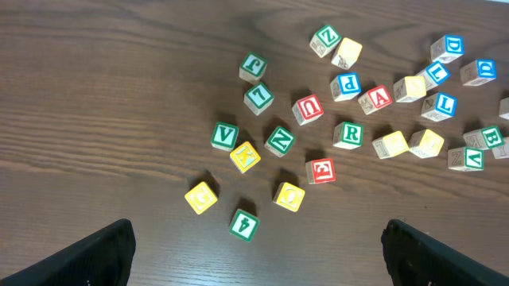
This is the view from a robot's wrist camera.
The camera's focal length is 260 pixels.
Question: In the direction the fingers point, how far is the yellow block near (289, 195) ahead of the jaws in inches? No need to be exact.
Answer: 8 in.

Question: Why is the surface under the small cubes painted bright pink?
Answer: It isn't pink; it's brown.

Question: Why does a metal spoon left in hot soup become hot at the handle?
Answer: Metal conducts heat well, so heat travels from the soup along the spoon to the handle.

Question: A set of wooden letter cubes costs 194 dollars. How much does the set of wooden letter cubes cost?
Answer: 194 dollars

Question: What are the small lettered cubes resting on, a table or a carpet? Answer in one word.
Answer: Table

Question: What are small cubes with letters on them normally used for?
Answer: They are normally used for learning letters and spelling words.

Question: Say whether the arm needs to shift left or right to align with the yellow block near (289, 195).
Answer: Right.

